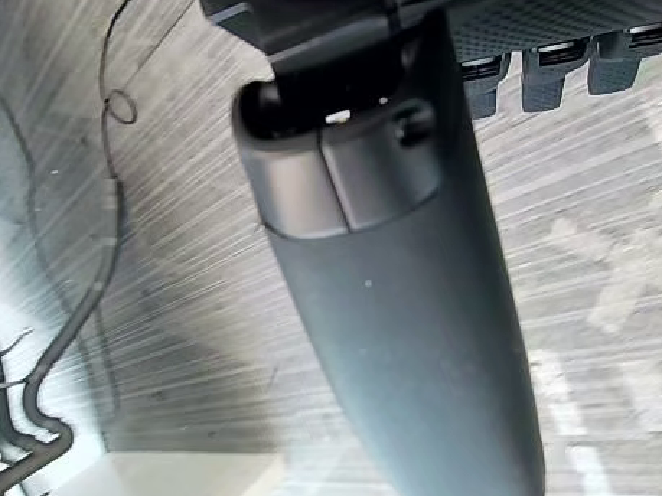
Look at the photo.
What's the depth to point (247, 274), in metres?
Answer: About 0.870 metres.
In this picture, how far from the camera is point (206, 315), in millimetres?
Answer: The depth is 948 millimetres.
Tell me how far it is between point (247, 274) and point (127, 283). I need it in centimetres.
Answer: 33.9 centimetres
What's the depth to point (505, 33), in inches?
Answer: Approximately 2.6 inches.
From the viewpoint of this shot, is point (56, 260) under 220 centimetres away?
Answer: yes
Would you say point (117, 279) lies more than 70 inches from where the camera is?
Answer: no
